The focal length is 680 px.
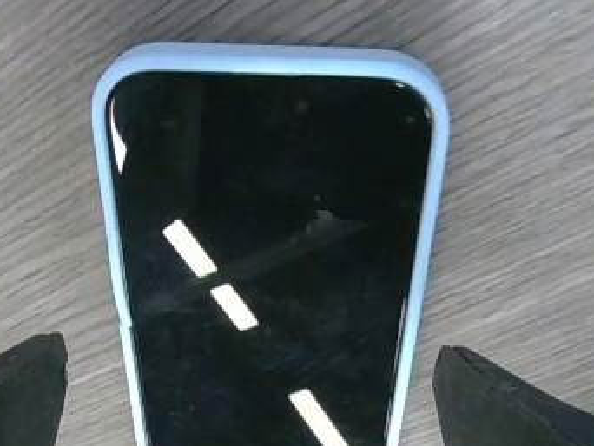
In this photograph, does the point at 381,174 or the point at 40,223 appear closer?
the point at 381,174

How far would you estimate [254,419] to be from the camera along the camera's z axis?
0.614ft

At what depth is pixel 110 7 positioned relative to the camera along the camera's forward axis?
144 millimetres

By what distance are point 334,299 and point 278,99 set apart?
0.052 meters

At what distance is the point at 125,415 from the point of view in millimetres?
204

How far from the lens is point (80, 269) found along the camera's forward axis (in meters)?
0.178

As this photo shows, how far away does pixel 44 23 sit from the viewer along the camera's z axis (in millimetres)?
146

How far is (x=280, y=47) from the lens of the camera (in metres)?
0.142

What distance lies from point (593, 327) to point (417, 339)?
4.5cm

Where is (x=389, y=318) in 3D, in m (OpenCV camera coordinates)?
(0.023, 0.023, 0.166)

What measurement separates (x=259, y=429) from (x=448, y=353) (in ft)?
0.235

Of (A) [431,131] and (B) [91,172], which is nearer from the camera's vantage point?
(A) [431,131]

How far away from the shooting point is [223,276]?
164 mm

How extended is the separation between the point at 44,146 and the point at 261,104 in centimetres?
5.6

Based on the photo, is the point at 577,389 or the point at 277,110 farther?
the point at 577,389

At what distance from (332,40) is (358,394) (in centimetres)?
9.0

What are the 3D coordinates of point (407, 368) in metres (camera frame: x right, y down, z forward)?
(0.028, 0.037, 0.173)

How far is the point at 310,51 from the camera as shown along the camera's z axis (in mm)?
140

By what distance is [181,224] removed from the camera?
15.7 centimetres

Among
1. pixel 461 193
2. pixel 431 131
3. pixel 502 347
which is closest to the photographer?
pixel 431 131

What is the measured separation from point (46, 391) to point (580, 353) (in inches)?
5.42

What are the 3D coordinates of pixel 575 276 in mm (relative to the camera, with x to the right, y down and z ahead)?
(69, 14, 173)

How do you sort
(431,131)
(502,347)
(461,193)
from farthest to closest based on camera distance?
(502,347) → (461,193) → (431,131)
